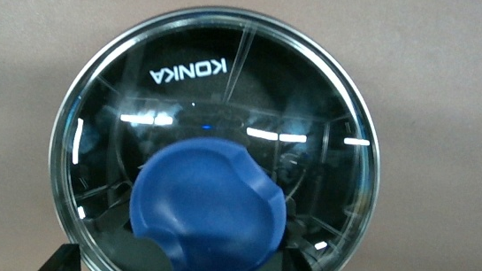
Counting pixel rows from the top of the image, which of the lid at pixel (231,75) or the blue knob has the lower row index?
the lid

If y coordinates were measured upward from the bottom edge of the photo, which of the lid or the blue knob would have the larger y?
the lid

